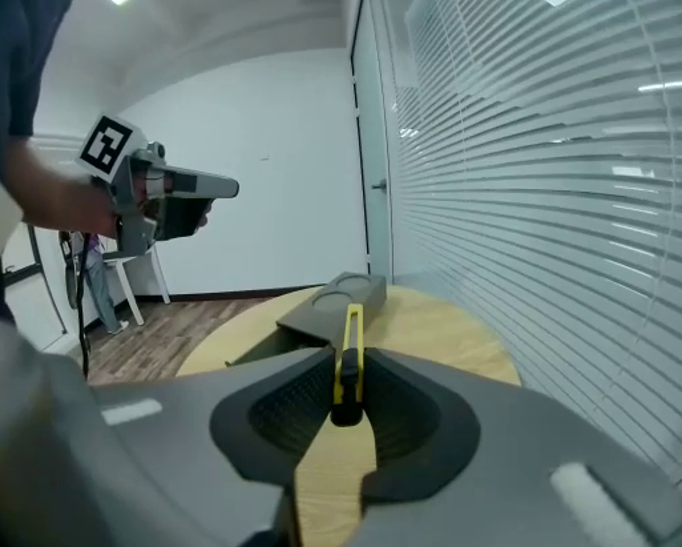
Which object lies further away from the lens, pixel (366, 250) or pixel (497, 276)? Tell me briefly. That's pixel (366, 250).
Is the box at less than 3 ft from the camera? Yes
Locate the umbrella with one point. This photo doesn't show any umbrella.
